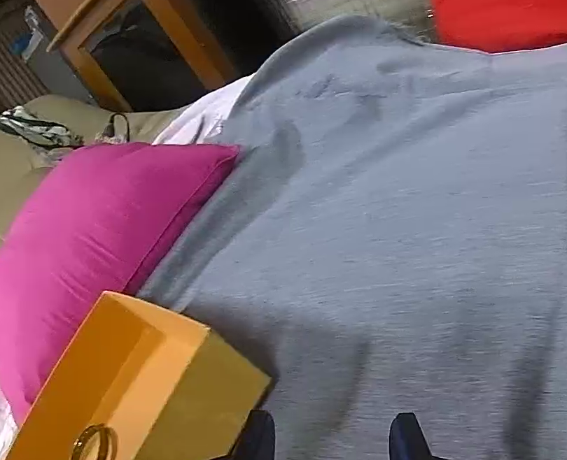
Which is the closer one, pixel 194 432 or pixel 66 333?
pixel 194 432

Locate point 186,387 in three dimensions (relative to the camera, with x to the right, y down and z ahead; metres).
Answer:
(-0.055, 0.086, 0.224)

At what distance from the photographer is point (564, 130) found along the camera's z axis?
0.30 m

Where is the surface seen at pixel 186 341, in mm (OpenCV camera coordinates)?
(-81, 89, 339)

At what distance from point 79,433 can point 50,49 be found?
3.484ft

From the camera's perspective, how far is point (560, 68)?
39.0 centimetres

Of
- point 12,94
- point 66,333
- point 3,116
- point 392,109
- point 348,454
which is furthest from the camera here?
point 12,94

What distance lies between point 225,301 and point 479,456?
0.850 ft

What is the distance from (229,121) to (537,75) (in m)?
0.41

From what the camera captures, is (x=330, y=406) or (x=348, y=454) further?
(x=330, y=406)

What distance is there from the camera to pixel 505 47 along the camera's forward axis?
0.55 m

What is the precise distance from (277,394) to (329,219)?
172 millimetres

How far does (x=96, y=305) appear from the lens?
374 mm

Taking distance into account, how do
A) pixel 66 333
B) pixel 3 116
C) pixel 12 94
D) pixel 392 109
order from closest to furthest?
pixel 66 333
pixel 392 109
pixel 3 116
pixel 12 94

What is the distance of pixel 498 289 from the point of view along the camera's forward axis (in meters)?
0.22

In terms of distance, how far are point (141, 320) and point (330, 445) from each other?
253 mm

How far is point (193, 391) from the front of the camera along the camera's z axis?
22.6 cm

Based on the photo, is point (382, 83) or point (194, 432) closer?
point (194, 432)

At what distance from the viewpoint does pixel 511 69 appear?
431mm

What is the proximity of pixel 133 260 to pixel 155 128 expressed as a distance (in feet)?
1.73

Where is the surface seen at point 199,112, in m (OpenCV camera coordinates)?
(-0.151, -0.213, 0.741)

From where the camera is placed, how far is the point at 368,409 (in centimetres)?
21.7

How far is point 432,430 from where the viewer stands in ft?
0.60
